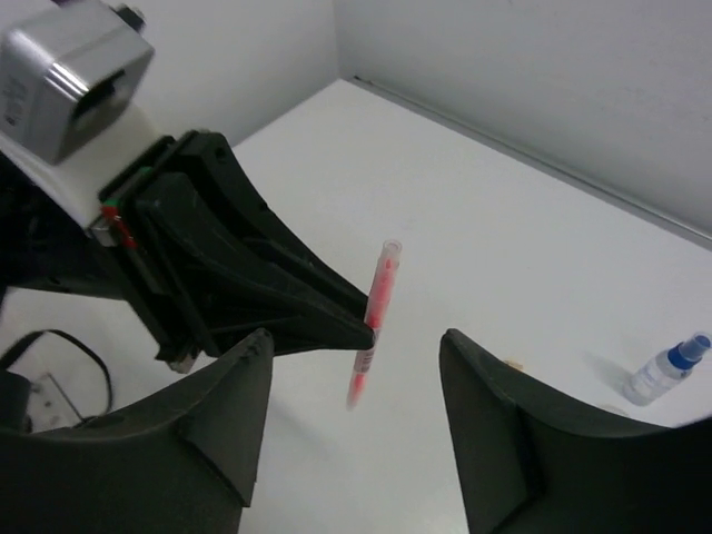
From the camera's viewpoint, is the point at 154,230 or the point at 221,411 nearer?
the point at 221,411

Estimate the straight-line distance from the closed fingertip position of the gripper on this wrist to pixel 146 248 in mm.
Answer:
93

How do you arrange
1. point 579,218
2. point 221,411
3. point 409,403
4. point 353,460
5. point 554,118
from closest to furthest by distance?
point 221,411, point 353,460, point 409,403, point 579,218, point 554,118

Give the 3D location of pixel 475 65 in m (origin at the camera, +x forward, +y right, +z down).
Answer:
(0.751, 0.197, -0.354)

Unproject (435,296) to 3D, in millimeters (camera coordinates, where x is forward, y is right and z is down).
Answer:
(571, 96, 35)

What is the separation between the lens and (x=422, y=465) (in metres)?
0.451

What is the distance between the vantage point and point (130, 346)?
1.790 feet

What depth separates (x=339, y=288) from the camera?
0.218 meters

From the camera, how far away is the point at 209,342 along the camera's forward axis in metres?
0.211

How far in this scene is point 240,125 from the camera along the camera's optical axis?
880 mm

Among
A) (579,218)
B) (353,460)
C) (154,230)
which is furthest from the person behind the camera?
(579,218)

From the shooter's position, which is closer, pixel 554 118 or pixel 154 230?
pixel 154 230

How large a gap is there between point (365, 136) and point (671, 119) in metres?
0.457

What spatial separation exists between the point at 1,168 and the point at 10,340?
504 mm

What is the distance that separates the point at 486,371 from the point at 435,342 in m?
0.440

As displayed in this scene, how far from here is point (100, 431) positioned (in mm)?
66

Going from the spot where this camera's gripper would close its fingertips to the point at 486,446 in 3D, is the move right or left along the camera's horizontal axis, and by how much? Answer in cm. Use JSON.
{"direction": "right", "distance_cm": 2.9}

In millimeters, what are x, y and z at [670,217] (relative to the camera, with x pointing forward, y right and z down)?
(655, 467, -79)

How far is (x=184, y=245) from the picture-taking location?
170 mm

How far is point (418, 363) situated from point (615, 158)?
466mm

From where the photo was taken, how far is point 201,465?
80 millimetres

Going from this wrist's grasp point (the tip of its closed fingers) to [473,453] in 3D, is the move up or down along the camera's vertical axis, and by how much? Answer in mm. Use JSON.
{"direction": "down", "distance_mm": 20}

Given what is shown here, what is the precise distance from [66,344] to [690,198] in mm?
887

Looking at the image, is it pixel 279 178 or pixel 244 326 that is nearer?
pixel 244 326

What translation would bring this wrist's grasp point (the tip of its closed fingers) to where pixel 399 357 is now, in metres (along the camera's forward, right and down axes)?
(0.374, 0.048, 0.081)

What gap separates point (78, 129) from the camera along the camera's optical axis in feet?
0.478

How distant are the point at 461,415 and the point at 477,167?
65.1 centimetres
